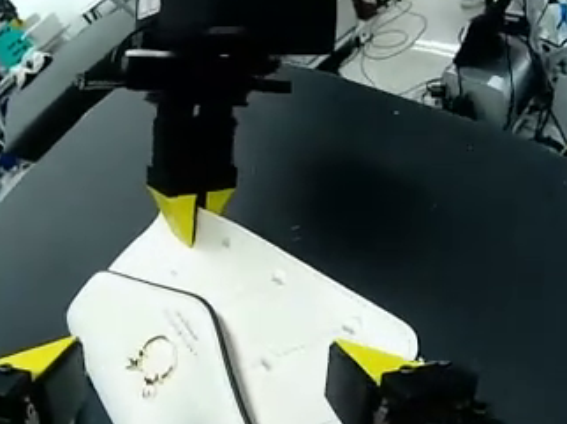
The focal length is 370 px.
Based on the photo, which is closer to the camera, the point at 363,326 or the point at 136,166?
the point at 363,326

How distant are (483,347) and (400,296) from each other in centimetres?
5.8

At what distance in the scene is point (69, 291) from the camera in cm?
31.8

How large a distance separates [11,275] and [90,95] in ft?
2.330

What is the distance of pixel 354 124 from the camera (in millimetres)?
307

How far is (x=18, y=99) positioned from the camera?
134.3 cm

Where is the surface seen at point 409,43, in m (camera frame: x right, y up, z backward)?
(0.691, 0.860, -1.729)

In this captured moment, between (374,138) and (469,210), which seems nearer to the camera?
(469,210)

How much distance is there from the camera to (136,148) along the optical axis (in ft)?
1.459

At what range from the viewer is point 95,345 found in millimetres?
198

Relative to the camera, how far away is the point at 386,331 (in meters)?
0.138

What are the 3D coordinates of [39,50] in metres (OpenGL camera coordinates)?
(-2.767, 1.972, -3.401)

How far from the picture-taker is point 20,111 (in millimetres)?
1100

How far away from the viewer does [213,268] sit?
0.675 feet

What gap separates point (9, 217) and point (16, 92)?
1.594m

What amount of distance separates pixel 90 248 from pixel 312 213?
23.7 cm

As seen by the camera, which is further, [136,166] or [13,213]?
[13,213]
